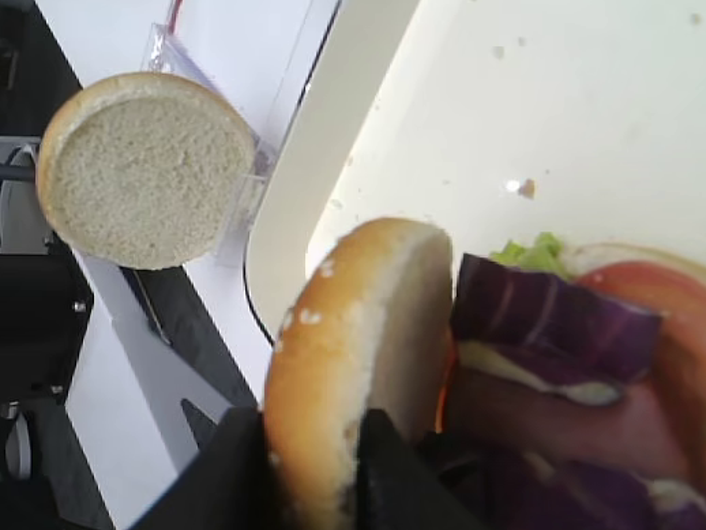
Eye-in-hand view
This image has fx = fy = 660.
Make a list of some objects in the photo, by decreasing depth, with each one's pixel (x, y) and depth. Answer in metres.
- clear plastic container: [164, 52], 0.380 m
- bread bun: [142, 169], 0.275 m
- green lettuce: [543, 256], 0.168 m
- purple cabbage piece: [541, 314], 0.145 m

